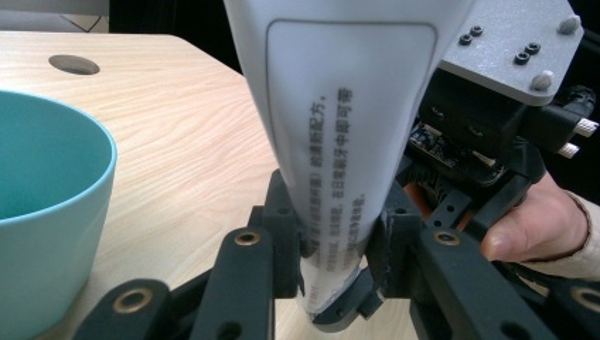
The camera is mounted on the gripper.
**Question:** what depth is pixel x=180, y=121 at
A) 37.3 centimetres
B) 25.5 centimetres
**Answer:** A) 37.3 centimetres

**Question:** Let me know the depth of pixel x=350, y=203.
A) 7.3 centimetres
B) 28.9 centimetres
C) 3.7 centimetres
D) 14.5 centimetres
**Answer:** A) 7.3 centimetres

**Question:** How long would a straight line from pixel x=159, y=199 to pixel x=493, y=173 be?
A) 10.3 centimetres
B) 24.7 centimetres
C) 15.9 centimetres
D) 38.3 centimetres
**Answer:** B) 24.7 centimetres

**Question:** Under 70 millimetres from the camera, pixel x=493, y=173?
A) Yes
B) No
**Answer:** B) No

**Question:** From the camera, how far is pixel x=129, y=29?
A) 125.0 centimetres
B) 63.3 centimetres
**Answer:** A) 125.0 centimetres

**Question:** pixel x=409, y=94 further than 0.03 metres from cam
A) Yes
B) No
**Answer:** A) Yes

